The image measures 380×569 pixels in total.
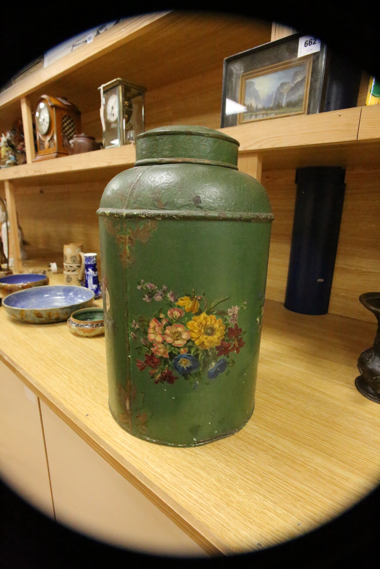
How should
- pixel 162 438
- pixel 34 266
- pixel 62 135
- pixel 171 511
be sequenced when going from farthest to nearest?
pixel 34 266 → pixel 62 135 → pixel 162 438 → pixel 171 511

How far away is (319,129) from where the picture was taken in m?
0.57

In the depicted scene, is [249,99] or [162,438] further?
[249,99]

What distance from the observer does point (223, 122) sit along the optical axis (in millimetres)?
778

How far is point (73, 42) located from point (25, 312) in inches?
37.8

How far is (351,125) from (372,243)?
0.57 m

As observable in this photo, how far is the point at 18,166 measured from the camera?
5.08 feet

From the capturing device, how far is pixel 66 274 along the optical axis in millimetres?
1457

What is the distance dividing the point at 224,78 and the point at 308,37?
204 mm

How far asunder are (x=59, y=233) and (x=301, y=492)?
2178mm

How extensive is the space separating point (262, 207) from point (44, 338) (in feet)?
2.46

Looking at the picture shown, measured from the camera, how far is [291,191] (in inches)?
45.3

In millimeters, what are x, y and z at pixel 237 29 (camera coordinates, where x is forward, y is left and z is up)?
(878, -128, 693)

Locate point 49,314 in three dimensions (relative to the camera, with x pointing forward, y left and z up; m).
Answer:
(1.02, 0.44, -0.10)

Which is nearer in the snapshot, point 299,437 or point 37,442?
point 299,437

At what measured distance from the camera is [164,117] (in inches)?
54.2

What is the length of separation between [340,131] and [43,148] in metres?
1.33

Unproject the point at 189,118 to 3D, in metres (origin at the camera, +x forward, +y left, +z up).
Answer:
(1.29, 0.00, 0.66)

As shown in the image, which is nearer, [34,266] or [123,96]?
[123,96]

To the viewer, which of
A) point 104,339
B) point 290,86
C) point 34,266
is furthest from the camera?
point 34,266

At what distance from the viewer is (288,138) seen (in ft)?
2.04

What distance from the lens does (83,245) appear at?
1.91 meters

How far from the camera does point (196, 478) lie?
470mm
